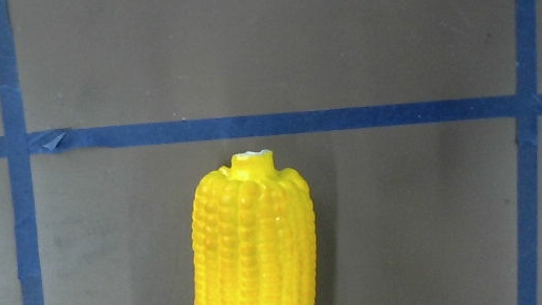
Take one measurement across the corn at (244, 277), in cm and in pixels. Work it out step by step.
True size ~ 4.9 cm
Edges: (194, 277), (315, 277)
Apparent size = 315 - 194 = 121 px
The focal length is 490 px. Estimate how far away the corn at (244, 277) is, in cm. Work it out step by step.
Depth = focal length * true size / apparent size = 490 * 4.9 / 121 = 19.8 cm
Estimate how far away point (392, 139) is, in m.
0.226
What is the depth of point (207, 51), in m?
0.218
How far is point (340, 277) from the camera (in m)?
0.233
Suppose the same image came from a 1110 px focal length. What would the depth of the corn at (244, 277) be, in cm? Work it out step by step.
Depth = focal length * true size / apparent size = 1110 * 4.9 / 121 = 45.0 cm
